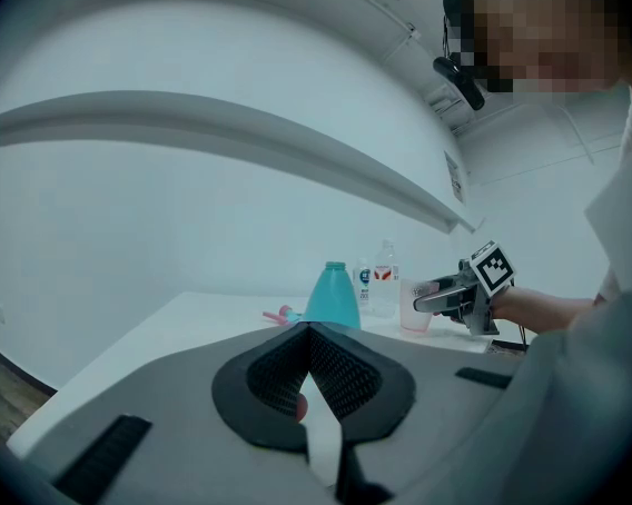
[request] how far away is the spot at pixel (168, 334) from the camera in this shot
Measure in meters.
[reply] 0.198 m
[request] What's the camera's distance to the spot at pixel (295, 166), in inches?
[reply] 30.1 in
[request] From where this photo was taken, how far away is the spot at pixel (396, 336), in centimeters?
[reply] 29.8 cm
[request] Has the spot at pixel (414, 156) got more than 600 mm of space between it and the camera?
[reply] Yes
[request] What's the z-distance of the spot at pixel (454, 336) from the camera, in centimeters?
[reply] 26.8 cm
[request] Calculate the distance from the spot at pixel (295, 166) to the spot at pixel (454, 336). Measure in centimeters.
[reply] 86.5 cm
